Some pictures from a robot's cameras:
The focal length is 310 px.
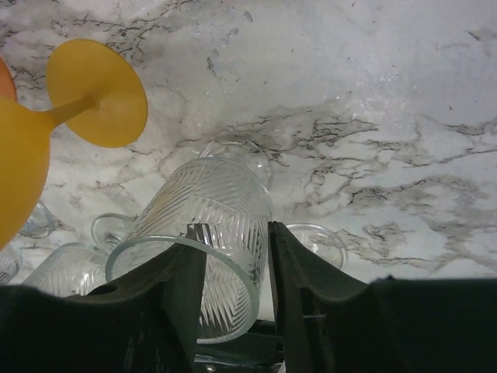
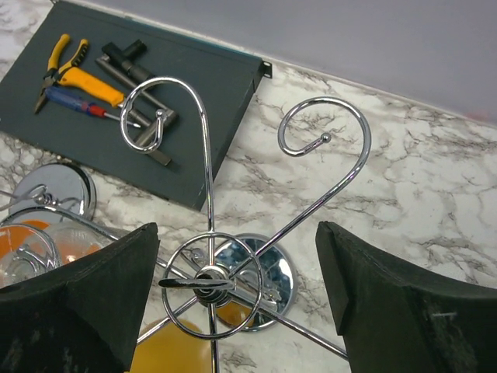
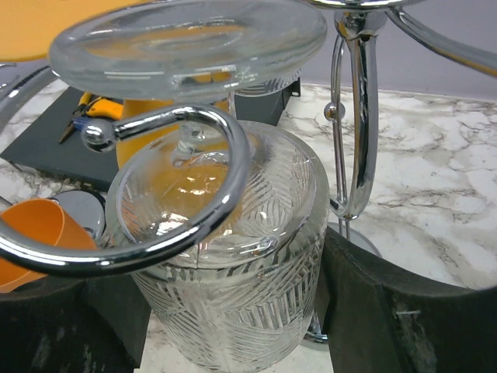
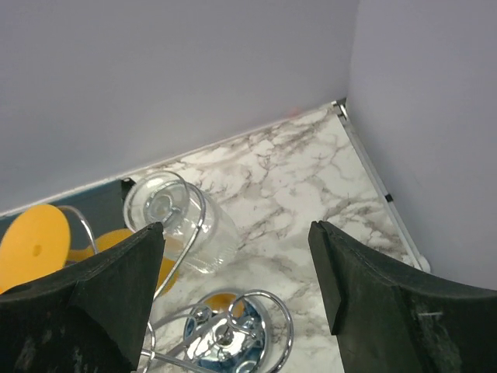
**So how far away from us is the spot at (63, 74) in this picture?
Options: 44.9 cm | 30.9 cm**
44.9 cm

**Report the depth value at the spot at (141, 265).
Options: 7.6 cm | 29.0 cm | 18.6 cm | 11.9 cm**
11.9 cm

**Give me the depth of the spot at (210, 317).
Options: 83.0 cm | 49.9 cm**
49.9 cm

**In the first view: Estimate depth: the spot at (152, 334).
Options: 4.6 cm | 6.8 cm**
6.8 cm

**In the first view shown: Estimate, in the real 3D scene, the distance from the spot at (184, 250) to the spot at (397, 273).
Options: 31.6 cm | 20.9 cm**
20.9 cm

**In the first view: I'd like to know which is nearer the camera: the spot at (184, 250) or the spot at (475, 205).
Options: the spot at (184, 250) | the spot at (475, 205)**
the spot at (184, 250)

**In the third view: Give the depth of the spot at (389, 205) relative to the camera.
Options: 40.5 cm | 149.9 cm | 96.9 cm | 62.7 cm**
40.5 cm

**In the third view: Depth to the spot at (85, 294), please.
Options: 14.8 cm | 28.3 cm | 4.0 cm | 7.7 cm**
7.7 cm

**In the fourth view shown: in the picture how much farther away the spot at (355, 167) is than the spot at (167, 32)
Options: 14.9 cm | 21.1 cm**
14.9 cm

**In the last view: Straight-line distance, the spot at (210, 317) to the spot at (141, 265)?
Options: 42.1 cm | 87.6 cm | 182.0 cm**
42.1 cm

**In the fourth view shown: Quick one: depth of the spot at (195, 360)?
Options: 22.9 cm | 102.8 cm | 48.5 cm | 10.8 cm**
48.5 cm

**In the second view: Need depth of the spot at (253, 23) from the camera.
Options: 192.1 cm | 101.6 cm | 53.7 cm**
53.7 cm

